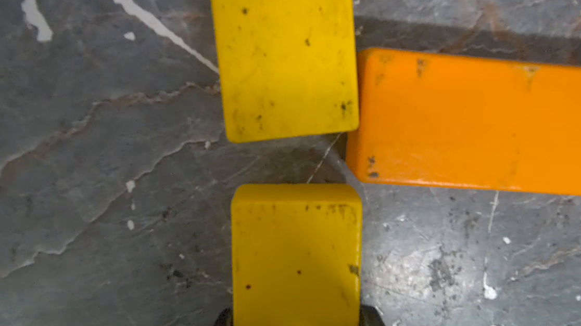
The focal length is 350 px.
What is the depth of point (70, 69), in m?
0.09
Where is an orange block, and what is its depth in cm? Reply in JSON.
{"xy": [468, 122], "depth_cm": 7.8}
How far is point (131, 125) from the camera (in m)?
0.09
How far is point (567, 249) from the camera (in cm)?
9.9
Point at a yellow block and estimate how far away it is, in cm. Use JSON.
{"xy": [298, 224], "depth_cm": 7.3}
